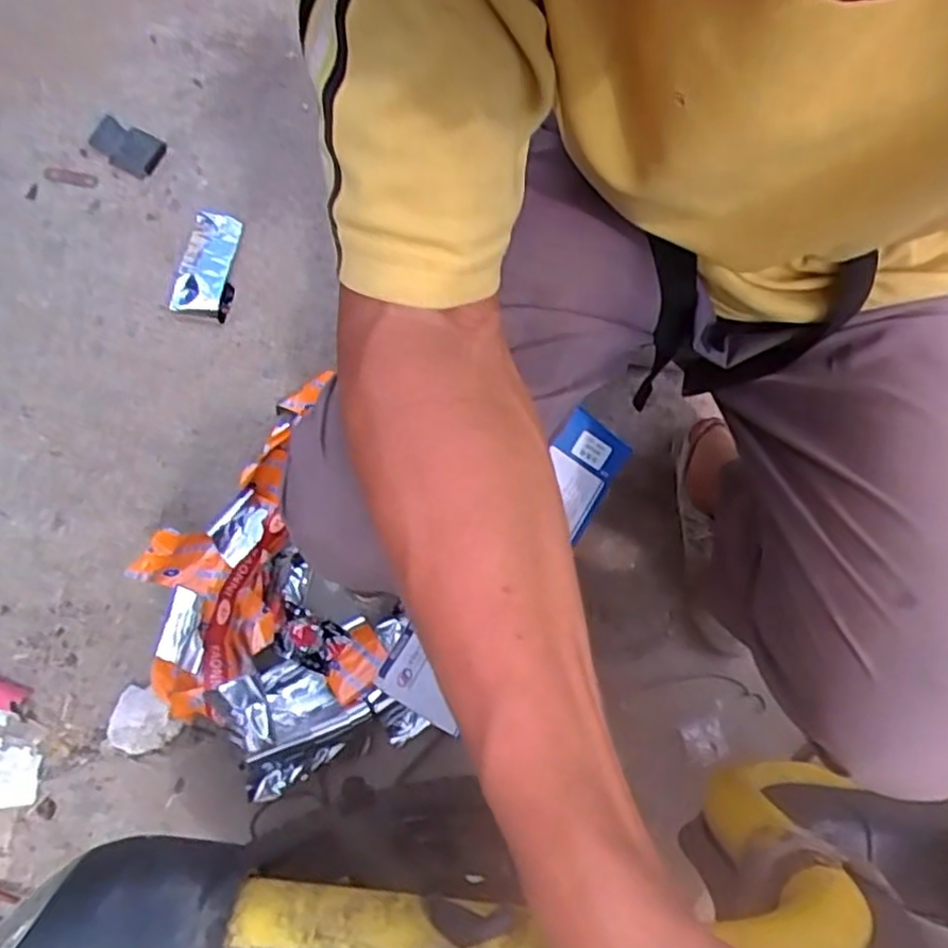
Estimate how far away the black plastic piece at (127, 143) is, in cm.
96.4
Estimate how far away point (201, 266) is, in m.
0.917
